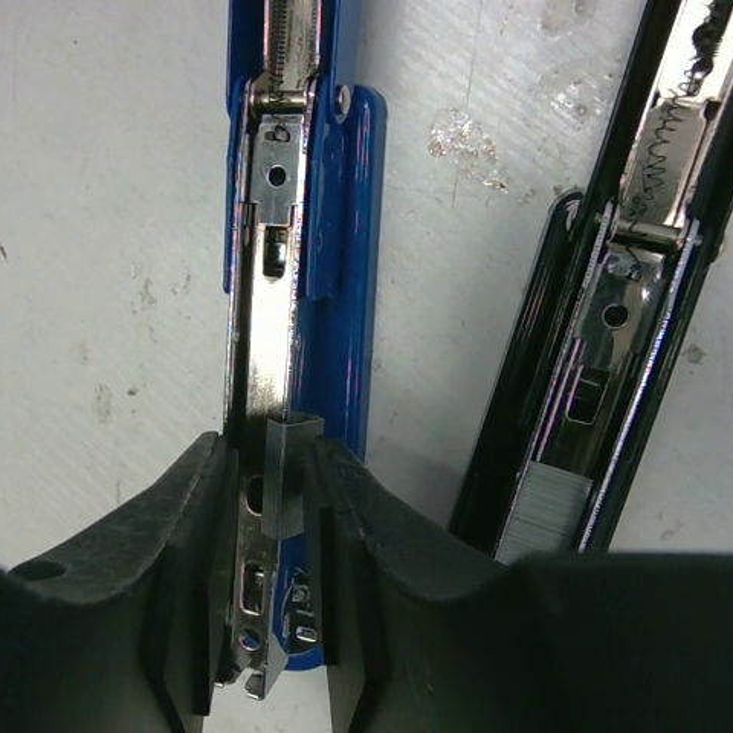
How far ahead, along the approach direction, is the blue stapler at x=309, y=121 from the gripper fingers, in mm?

approx. 43 mm

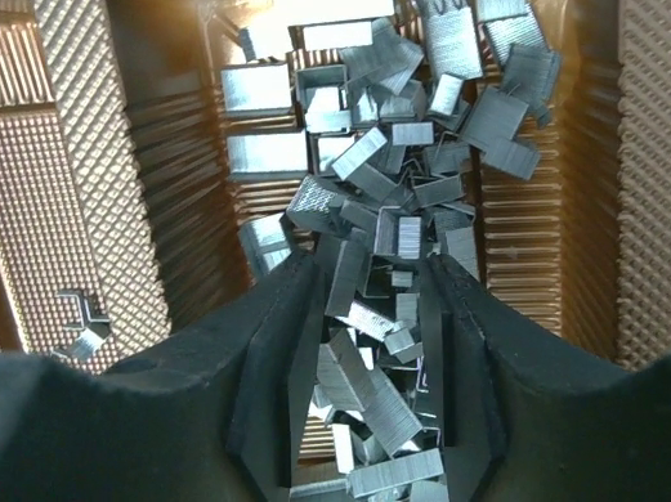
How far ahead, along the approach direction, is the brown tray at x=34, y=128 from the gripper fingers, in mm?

approx. 38 mm

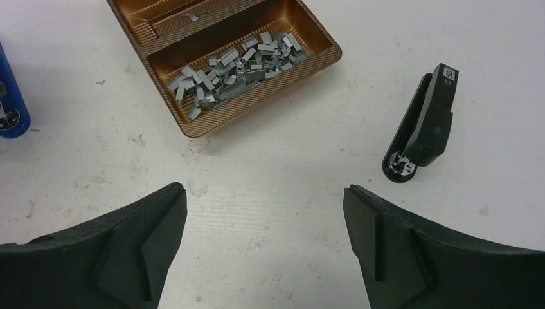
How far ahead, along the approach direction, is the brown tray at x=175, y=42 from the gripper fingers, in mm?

approx. 215 mm

